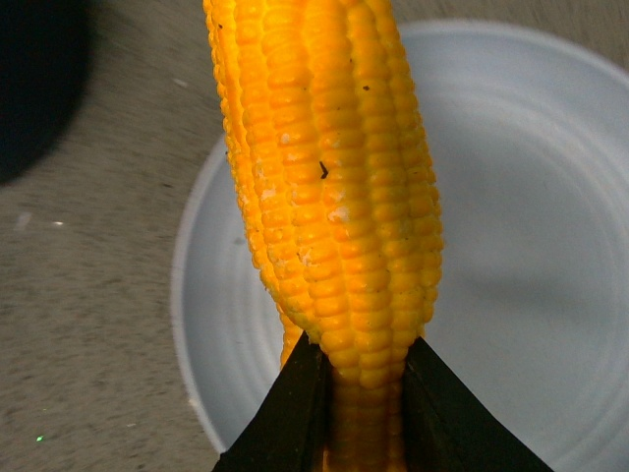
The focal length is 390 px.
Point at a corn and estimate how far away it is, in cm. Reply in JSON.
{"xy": [328, 156], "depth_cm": 7.7}
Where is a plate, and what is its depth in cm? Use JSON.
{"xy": [525, 110], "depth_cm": 17.5}
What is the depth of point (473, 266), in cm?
18.5
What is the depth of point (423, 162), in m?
0.085
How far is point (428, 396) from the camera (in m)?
0.070
